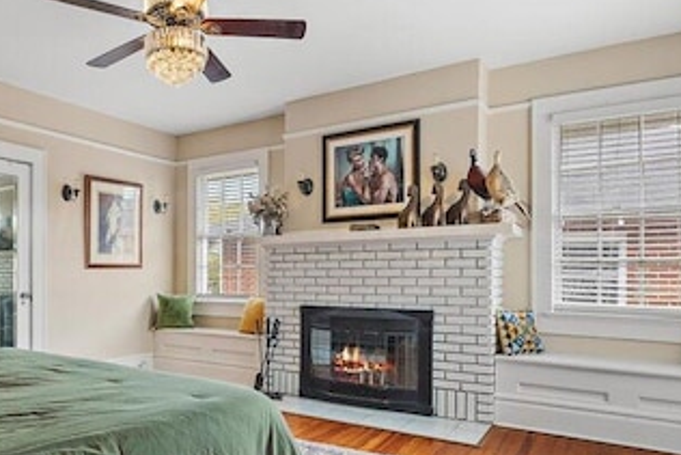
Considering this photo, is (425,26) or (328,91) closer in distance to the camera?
(425,26)

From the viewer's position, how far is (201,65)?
276cm

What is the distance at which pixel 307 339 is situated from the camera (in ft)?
16.2

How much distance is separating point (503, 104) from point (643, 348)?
2.01m

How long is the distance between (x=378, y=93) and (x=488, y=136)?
93cm

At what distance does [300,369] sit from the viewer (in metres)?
4.93

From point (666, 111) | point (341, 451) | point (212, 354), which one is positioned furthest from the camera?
point (212, 354)

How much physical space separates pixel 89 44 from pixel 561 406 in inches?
160

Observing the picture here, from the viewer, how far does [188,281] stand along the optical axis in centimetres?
602

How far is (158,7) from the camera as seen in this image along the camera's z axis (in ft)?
8.54

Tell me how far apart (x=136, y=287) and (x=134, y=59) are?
243 cm

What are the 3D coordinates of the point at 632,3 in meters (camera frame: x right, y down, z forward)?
(1.64, -1.28, 3.95)

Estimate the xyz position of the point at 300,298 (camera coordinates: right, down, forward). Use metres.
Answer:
(-0.38, 0.64, 5.03)

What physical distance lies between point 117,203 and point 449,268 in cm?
317

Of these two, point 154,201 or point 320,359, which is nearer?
point 320,359

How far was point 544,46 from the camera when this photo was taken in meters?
4.51

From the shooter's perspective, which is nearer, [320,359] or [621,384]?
[621,384]

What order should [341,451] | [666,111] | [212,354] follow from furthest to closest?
1. [212,354]
2. [666,111]
3. [341,451]

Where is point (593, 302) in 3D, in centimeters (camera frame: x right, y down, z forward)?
(175, 57, 450)

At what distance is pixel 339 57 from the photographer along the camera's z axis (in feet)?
14.5

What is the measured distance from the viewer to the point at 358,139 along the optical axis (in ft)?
16.5

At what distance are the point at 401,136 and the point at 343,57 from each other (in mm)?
829

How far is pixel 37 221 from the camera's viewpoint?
4525mm
